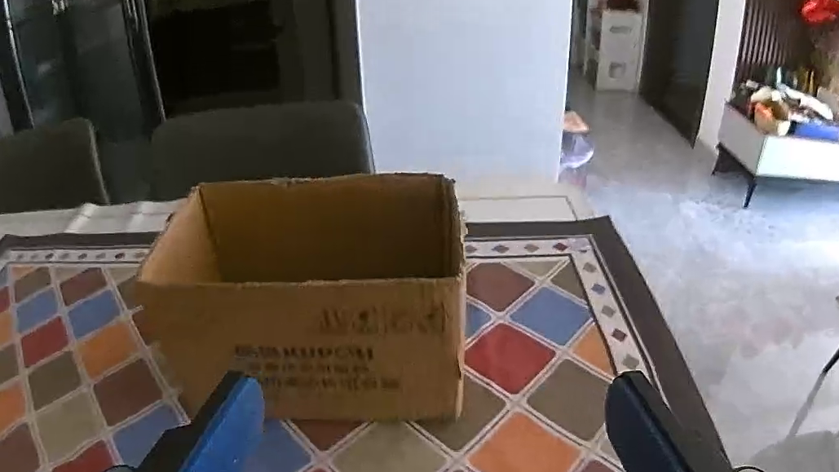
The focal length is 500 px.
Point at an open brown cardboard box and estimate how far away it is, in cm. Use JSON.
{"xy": [314, 318], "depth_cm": 31.8}
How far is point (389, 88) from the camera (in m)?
1.39
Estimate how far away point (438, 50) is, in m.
1.33
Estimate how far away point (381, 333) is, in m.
0.33
